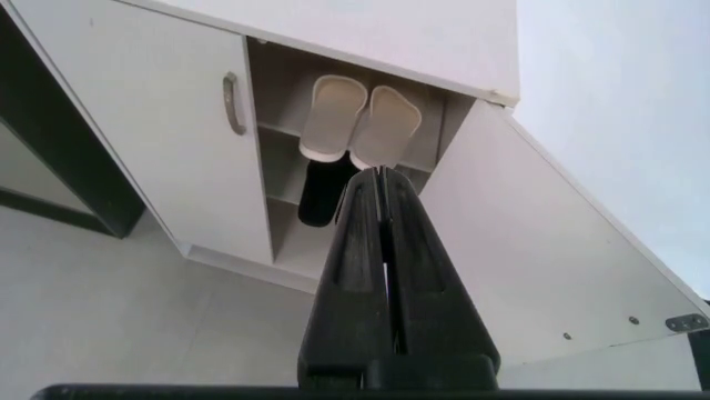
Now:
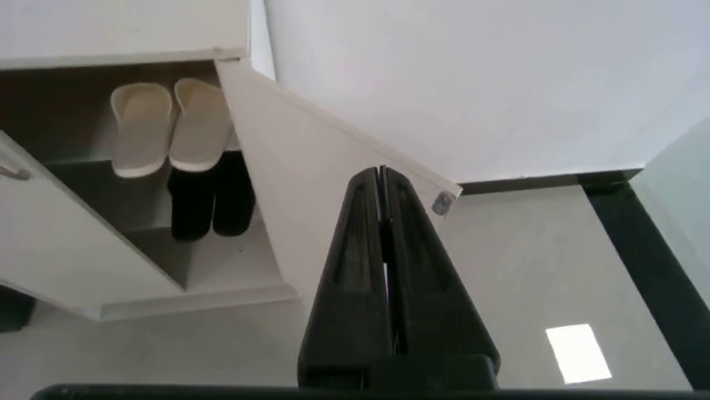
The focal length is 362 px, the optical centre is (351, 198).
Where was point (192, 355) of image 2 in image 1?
[254, 321]
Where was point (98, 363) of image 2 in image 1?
[172, 295]
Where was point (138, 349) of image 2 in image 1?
[209, 297]
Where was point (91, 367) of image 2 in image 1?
[166, 296]
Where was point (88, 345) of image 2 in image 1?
[169, 275]
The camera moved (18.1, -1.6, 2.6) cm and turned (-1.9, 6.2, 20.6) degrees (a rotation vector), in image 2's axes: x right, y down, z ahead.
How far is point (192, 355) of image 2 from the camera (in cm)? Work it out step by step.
Match in image 1: (254, 321)
Lens distortion: small
Corrected for the turn = (254, 321) rotated by (1.9, -6.2, -20.6) degrees = (262, 345)
Disparity in x = 262 − 192 = 70 px
Pixels from centre = 262 − 351 = -89 px
Depth = (focal length × move right − pixels from centre × move ahead) / disparity = (362 × 18.1 − (-89) × 2.6) / 70 = (6552.2 − (-231.4)) / 70 = 6783.6 / 70 = 96.9 cm
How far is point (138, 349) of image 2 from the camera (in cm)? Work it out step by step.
Match in image 1: (209, 297)
Lens distortion: small
Corrected for the turn = (209, 297) rotated by (1.9, -6.2, -20.6) degrees = (209, 340)
Disparity in x = 209 − 138 = 71 px
Pixels from centre = 209 − 351 = -142 px
Depth = (focal length × move right − pixels from centre × move ahead) / disparity = (362 × 18.1 − (-142) × 2.6) / 71 = (6552.2 − (-369.2)) / 71 = 6921.4 / 71 = 97.5 cm
